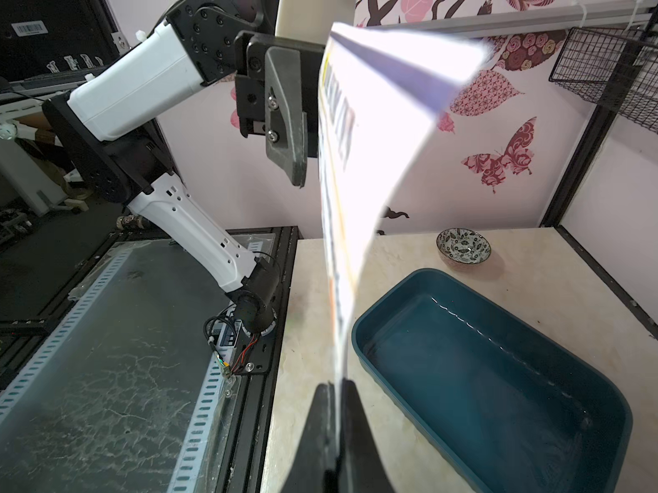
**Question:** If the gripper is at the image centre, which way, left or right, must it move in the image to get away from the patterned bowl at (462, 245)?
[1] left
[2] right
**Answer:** [1]

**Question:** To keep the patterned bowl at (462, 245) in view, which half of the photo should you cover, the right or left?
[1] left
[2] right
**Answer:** [1]

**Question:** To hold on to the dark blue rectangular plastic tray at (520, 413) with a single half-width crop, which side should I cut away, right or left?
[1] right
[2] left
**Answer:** [2]

